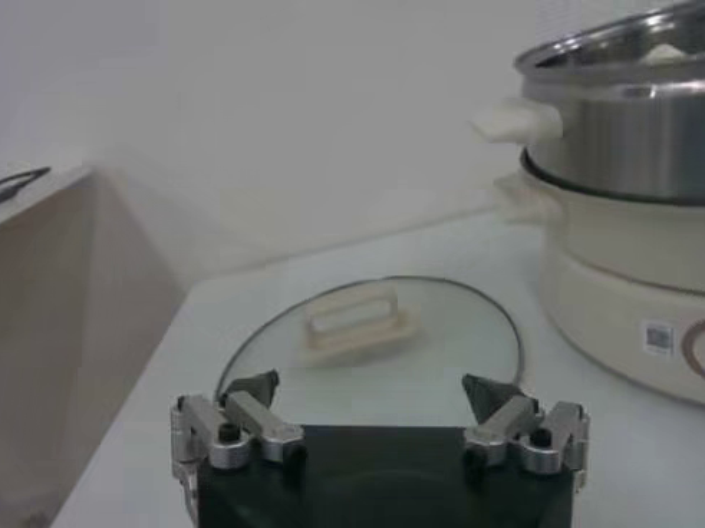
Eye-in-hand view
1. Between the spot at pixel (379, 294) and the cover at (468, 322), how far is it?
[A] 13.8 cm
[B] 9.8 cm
B
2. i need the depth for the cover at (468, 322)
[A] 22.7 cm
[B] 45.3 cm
B
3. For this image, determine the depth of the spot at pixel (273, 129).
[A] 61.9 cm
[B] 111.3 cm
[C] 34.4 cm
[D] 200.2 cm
A
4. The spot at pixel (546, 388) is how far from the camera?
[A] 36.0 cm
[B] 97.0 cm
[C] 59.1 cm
A
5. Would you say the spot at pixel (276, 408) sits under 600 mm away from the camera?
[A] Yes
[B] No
A
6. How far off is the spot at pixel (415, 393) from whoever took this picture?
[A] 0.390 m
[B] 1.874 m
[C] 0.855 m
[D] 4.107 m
A
